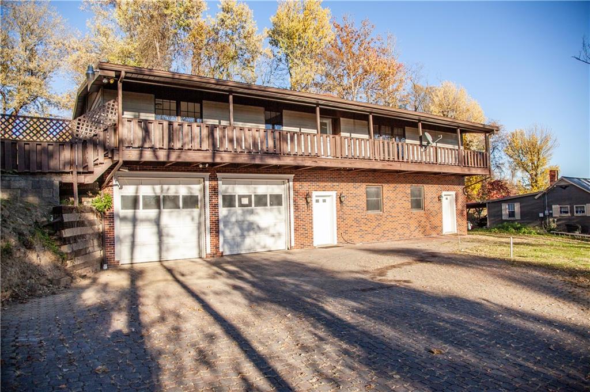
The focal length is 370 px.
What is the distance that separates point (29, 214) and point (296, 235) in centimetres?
845

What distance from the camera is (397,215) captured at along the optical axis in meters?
17.1

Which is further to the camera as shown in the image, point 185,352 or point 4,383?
point 185,352

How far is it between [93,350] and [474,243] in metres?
14.8

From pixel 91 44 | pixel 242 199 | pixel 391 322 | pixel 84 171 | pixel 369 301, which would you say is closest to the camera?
pixel 391 322

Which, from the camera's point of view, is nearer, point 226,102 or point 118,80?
point 118,80

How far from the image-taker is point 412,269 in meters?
10.0

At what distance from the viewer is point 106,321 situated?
18.7 ft

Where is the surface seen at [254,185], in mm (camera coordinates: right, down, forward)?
(-1447, -395, 13438)

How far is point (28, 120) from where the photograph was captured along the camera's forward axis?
1014 centimetres

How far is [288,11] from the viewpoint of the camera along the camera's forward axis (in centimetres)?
2764

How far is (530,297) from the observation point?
735 centimetres

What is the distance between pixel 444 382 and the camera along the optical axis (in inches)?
154

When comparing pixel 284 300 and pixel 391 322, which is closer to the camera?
pixel 391 322

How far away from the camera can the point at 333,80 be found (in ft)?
93.2

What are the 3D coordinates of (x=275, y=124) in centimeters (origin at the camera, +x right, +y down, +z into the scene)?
(-76, -285, 1474)

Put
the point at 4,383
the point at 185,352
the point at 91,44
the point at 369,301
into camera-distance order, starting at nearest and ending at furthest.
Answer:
the point at 4,383
the point at 185,352
the point at 369,301
the point at 91,44

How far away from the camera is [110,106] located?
34.4ft

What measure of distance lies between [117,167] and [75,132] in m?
1.67

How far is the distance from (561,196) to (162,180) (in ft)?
98.4

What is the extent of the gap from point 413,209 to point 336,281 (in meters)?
10.4

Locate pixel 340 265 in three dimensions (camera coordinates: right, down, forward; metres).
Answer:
(1.32, 1.99, 10.71)

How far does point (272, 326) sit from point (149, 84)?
902 centimetres
